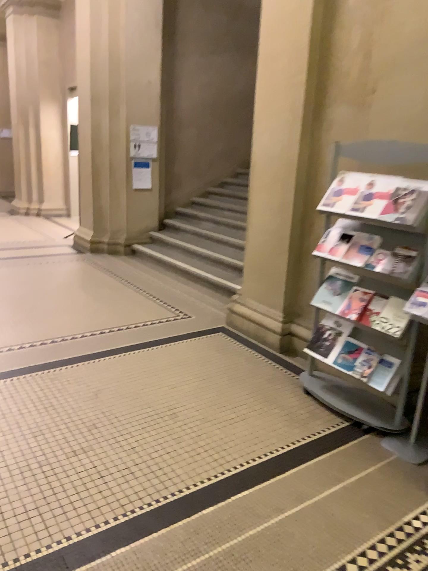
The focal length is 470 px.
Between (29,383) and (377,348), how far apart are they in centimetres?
217

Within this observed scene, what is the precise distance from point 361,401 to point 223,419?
2.84 ft

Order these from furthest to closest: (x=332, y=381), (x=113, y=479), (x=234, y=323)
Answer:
(x=234, y=323), (x=332, y=381), (x=113, y=479)

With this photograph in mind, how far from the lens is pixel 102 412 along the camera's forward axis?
2.75 metres

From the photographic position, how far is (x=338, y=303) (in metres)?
2.87

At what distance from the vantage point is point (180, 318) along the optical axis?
4.33 m

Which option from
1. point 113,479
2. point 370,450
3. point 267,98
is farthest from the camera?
point 267,98

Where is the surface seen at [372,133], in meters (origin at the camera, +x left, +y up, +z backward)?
(-0.99, 0.91, -2.96)

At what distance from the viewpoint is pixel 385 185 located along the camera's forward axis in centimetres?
259

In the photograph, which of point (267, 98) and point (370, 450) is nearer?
point (370, 450)

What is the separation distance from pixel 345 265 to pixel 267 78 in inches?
66.1

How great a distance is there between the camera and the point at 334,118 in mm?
3262

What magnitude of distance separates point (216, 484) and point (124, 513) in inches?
17.4

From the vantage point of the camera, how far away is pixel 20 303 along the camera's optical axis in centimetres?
447

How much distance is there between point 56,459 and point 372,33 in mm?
3038

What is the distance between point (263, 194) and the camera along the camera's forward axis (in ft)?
12.5

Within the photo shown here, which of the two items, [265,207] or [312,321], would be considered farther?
[265,207]

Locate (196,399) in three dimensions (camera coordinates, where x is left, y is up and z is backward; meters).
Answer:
(0.11, -0.75, -2.97)

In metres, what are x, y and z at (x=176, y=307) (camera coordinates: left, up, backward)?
(0.36, -0.28, -4.60)

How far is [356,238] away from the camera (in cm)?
285

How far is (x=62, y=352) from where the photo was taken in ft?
11.6

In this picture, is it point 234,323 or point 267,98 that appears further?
point 234,323

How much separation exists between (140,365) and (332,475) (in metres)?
1.57
